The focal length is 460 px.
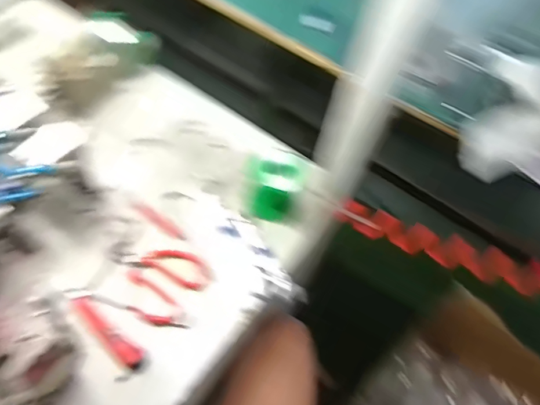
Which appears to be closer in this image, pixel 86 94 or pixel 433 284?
pixel 86 94

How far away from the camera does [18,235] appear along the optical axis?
558 mm

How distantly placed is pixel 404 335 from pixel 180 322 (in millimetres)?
735

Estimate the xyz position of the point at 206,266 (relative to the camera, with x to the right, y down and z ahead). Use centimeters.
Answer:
(-8.1, 8.0, 58.4)

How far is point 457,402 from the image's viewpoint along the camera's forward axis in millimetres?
1047

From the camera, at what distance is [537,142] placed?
0.551 meters

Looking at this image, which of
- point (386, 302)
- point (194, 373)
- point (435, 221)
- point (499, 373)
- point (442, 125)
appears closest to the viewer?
point (194, 373)

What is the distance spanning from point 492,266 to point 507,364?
0.715 ft

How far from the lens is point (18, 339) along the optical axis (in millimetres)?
505

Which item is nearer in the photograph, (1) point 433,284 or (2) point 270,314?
(2) point 270,314

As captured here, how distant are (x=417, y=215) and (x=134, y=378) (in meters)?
1.048

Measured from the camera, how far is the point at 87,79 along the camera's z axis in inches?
27.58

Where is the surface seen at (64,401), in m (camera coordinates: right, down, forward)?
(-0.222, 0.214, 0.488)

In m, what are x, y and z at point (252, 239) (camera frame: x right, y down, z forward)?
(-0.024, 0.049, 0.612)

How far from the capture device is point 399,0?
1.382ft

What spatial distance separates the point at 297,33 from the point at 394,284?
2.052 feet

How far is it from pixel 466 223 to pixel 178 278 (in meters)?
0.930

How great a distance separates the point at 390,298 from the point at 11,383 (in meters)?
0.894

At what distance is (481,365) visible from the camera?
3.413ft

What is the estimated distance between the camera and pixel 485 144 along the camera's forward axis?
560 mm

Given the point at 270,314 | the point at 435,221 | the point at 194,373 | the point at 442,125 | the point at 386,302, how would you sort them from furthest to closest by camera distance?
the point at 435,221 → the point at 386,302 → the point at 270,314 → the point at 442,125 → the point at 194,373

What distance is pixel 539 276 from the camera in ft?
3.337

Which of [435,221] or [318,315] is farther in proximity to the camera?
[435,221]
